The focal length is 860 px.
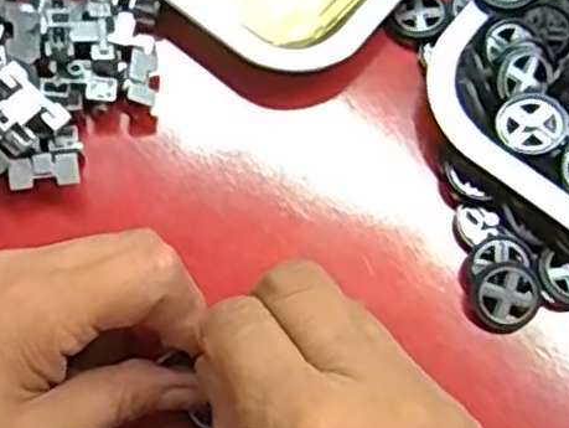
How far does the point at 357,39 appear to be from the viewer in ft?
1.219

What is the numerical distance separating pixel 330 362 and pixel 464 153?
15.4 centimetres

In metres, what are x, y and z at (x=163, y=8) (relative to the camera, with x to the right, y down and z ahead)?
(-0.054, -0.091, 0.383)

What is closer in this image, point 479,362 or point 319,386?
point 319,386

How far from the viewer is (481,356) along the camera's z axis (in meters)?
0.351

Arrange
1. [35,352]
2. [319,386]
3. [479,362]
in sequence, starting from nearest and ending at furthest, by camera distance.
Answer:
[319,386] → [35,352] → [479,362]

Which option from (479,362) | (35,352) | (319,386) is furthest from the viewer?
(479,362)

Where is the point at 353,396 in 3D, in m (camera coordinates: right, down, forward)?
(0.018, 0.048, 0.226)

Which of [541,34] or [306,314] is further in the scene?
[541,34]

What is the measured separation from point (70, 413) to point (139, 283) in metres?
0.052

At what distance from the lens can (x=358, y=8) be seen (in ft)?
1.242

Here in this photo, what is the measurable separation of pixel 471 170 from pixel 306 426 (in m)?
0.178

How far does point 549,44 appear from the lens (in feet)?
1.261

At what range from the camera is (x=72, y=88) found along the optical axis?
362 mm

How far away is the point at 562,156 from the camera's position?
14.05 inches

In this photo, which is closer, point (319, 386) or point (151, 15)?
point (319, 386)

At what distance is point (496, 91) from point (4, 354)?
8.88 inches

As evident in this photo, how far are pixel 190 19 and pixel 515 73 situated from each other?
0.464ft

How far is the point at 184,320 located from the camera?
11.36 inches

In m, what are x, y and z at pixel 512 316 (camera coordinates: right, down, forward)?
(0.091, 0.041, 0.347)

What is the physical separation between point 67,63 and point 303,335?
7.14 inches

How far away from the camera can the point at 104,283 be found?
27.4cm

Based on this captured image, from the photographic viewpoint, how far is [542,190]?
14.04 inches
